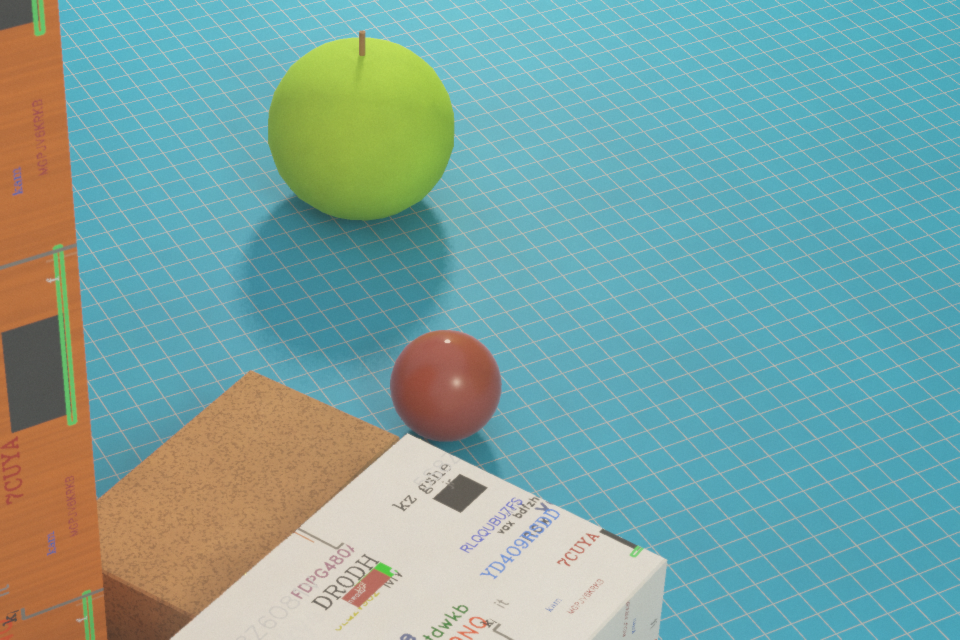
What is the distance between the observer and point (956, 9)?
1.128 m

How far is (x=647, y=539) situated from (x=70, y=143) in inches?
12.89

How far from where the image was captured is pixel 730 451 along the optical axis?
2.848 feet

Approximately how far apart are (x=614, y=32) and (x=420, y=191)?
0.616 ft

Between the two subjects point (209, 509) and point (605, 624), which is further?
point (209, 509)

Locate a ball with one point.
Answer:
[445, 385]

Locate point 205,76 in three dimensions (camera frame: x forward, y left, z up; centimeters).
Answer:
(105.6, 12.0, 10.6)

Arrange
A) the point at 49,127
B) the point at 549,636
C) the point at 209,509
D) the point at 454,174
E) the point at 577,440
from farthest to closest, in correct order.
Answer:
the point at 454,174 > the point at 577,440 > the point at 209,509 > the point at 549,636 > the point at 49,127

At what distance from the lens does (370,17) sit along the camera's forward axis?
110.2cm

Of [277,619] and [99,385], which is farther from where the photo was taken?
[99,385]

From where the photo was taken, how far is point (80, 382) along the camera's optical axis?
66.0cm

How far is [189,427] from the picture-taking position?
2.673 ft

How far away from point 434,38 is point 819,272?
23.0cm

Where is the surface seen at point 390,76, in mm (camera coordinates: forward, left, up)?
(936, 35, 94)

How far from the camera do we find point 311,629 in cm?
70.4

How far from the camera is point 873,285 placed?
0.952 meters

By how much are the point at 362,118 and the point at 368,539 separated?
24.1cm

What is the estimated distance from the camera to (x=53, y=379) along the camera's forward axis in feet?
2.145
